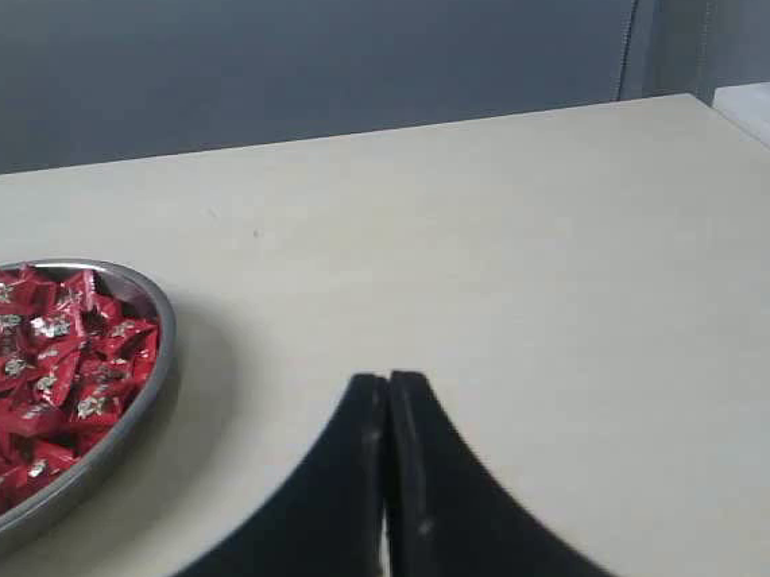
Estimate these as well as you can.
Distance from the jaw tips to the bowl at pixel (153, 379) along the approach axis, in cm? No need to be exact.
20
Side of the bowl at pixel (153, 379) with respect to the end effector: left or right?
left
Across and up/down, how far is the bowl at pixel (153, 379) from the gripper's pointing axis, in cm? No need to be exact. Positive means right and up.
[-12, -11]
